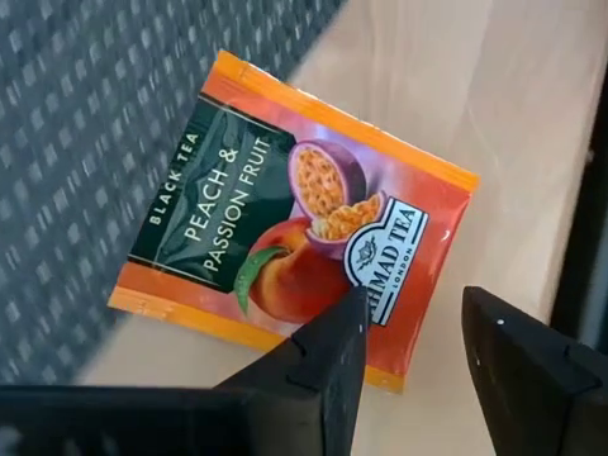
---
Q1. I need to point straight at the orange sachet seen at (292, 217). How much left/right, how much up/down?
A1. Left by 2.8 cm, then up by 2.3 cm

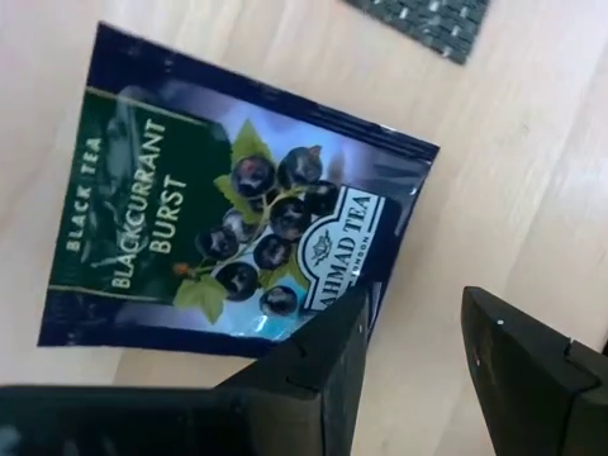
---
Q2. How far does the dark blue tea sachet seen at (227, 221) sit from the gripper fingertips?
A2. 4.9 cm

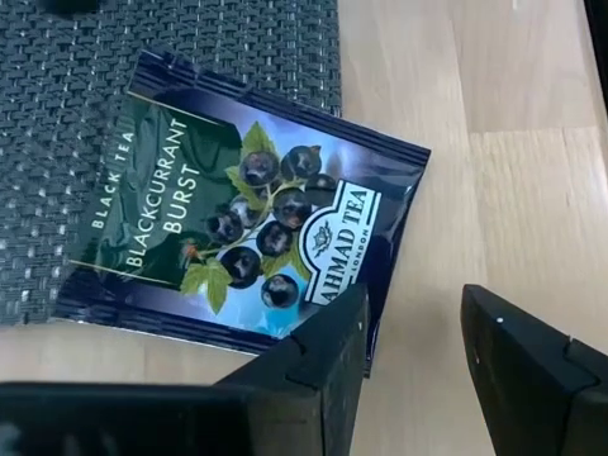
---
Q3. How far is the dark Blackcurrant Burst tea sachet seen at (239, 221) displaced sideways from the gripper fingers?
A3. Left by 4.0 cm

